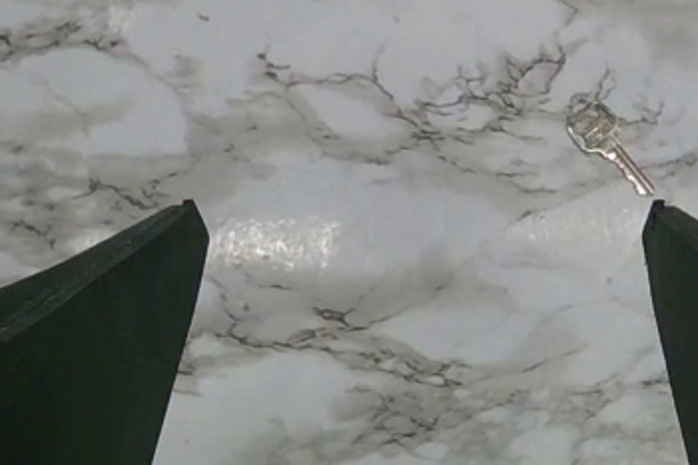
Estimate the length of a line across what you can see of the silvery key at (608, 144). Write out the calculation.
Actual span: about 5.5 cm
Edge pixels: (572, 108), (653, 188)
Span in the image = sqrt((653 - 572)^2 + (188 - 108)^2) = 114 px
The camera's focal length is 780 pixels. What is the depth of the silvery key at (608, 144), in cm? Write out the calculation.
Distance from the camera = focal length * actual span / span in the image = 780 * 5.5 / 114 = 37.6 cm
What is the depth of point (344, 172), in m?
0.358
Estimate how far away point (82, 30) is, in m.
0.355
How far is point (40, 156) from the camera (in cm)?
33.6
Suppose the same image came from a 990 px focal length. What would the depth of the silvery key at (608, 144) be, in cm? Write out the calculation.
Distance from the camera = focal length * actual span / span in the image = 990 * 5.5 / 114 = 47.8 cm
